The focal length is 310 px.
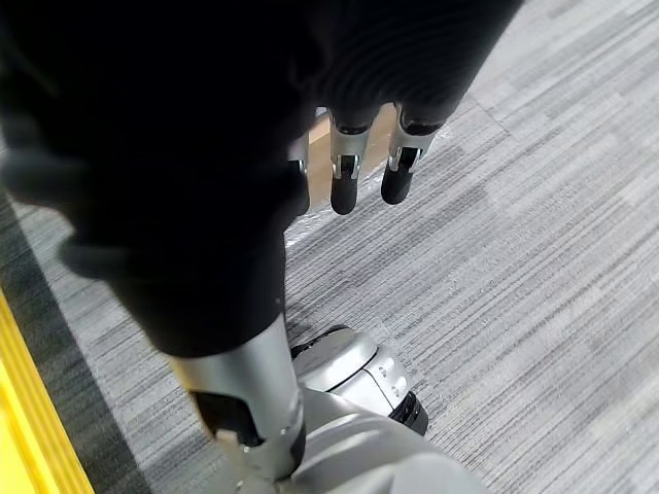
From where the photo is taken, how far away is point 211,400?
0.083m

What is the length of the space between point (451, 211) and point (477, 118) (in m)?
0.219

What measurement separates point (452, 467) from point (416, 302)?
399 millimetres

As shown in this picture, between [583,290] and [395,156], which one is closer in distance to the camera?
[395,156]

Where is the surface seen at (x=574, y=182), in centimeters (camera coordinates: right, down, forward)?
(49.1, -14.8, 61.0)

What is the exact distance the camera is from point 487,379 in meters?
0.522

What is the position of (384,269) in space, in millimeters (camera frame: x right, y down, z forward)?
(111, 19, 561)

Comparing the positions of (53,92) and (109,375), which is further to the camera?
(109,375)

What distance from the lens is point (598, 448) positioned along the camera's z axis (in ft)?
1.647

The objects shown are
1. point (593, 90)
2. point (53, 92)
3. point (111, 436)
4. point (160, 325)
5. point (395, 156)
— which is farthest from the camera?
point (593, 90)

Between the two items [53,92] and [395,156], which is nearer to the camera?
[53,92]

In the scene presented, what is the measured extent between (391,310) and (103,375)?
483 mm

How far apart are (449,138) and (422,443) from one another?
0.616 metres

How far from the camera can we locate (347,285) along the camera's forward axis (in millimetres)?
550

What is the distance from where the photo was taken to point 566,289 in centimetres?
56.1

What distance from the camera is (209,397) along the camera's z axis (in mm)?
82

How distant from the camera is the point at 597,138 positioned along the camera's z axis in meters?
0.635

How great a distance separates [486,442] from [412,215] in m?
0.397

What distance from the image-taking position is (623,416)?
0.514 meters

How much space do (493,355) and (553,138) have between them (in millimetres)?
458

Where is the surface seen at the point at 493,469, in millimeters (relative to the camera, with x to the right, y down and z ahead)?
(269, 333, 490)

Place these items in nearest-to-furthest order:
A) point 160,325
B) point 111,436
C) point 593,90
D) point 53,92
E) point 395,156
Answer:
point 53,92 → point 160,325 → point 395,156 → point 111,436 → point 593,90

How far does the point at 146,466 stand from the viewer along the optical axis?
467mm
